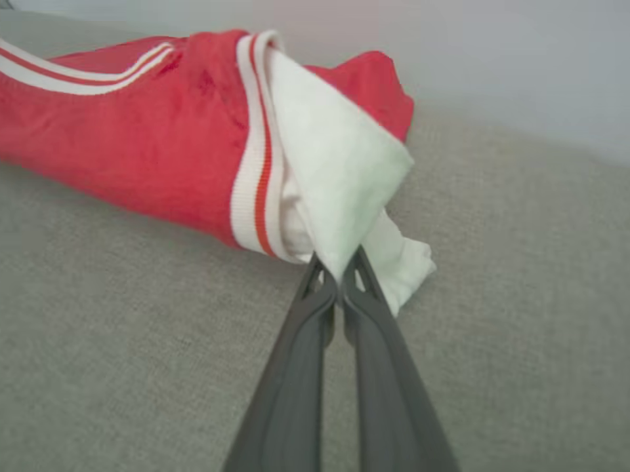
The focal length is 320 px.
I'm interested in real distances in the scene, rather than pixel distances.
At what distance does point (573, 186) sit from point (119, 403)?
34.2 cm

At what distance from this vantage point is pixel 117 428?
0.149m

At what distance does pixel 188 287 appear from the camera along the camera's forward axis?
0.186 metres

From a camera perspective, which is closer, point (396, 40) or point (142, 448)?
point (142, 448)

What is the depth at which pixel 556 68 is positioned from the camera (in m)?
0.346

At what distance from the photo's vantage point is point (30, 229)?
20.8 cm

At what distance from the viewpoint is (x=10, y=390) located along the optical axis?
158 mm

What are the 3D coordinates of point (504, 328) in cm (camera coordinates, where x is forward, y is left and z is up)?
(17.4, -10.8, -5.3)

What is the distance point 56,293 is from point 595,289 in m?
0.327

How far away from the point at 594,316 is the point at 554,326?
3.0 centimetres

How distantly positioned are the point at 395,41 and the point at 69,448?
0.481 m

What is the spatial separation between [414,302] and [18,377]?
20.9 cm

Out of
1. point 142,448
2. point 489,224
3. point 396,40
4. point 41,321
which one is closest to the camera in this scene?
point 142,448

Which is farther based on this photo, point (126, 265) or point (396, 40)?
point (396, 40)

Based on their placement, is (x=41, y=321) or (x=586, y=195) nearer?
(x=41, y=321)

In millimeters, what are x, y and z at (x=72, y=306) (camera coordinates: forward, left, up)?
(181, 134, -39)

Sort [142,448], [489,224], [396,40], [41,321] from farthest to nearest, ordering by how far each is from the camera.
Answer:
[396,40]
[489,224]
[41,321]
[142,448]

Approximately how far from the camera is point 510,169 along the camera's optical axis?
0.255m

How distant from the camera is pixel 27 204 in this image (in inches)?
8.63

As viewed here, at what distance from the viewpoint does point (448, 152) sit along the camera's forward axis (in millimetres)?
262

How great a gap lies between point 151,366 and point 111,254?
76mm

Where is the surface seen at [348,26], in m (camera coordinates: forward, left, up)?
(0.409, -0.044, 0.275)

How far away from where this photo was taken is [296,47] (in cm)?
45.9
